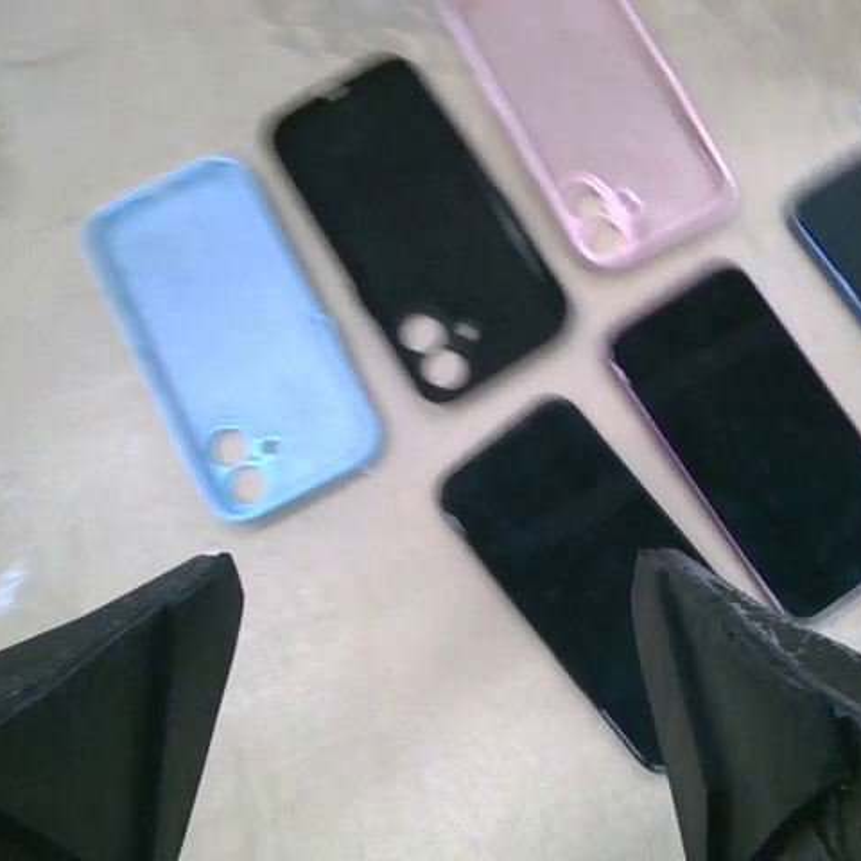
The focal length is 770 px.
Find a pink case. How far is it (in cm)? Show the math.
Location: (582, 85)
Edges: (517, 146), (663, 61)
Apparent size = √((663 − 517)² + (146 − 61)²) = 169 px
True size ≈ 7.7 cm
Depth = focal length × true size / apparent size = 770 × 7.7 / 169 = 35.1 cm
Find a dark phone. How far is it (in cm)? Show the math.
Location: (555, 515)
Edges: (539, 634), (676, 527)
Apparent size = √((676 − 539)² + (634 − 527)²) = 174 px
True size ≈ 7.1 cm
Depth = focal length × true size / apparent size = 770 × 7.1 / 174 = 31.4 cm
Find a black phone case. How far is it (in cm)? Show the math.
Location: (408, 205)
Edges: (330, 88), (506, 365)
Apparent size = √((506 − 330)² + (365 − 88)²) = 328 px
True size ≈ 14.9 cm
Depth = focal length × true size / apparent size = 770 × 14.9 / 328 = 35.0 cm
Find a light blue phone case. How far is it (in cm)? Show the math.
Location: (228, 330)
Edges: (155, 182), (307, 493)
Apparent size = √((307 − 155)² + (493 − 182)²) = 346 px
True size ≈ 15.3 cm
Depth = focal length × true size / apparent size = 770 × 15.3 / 346 = 34.0 cm
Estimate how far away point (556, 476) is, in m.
0.317
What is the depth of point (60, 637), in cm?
9.8
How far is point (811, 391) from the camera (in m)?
0.318
